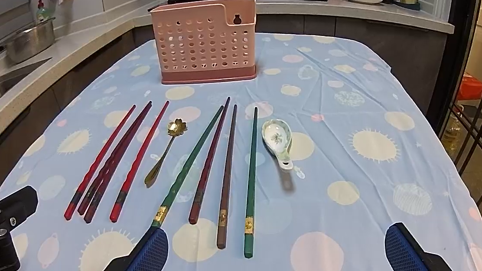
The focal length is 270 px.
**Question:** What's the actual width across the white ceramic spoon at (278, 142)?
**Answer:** 34 millimetres.

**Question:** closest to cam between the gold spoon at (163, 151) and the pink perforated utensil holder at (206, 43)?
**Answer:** The gold spoon.

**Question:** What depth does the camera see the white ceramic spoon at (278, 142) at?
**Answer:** 336 millimetres.

